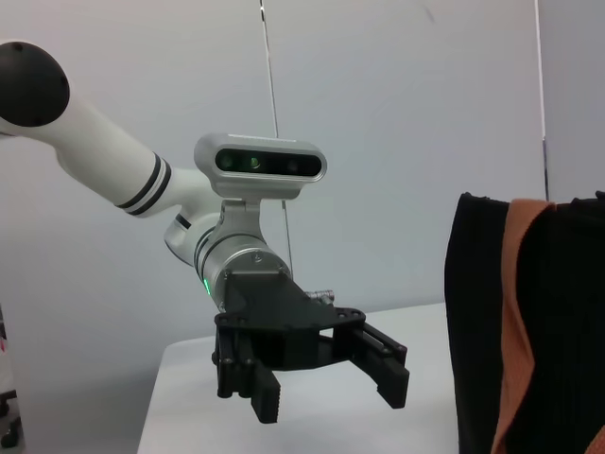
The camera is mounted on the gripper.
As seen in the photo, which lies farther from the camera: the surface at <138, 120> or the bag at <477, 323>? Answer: The surface at <138, 120> is deeper.
